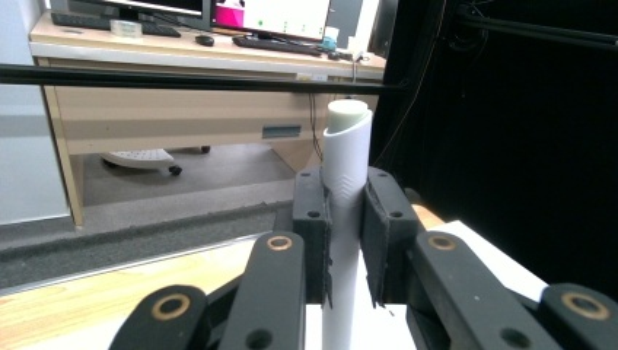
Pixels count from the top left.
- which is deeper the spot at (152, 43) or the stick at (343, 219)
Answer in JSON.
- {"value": "spot at (152, 43)"}
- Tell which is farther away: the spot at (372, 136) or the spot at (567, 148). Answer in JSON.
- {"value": "spot at (372, 136)"}
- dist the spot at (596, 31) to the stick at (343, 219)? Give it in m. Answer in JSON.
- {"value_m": 1.286}
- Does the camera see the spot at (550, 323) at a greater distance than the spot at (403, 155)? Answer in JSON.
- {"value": false}
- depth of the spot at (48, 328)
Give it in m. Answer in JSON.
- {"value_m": 0.342}
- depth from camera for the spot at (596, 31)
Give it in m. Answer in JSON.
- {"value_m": 0.948}
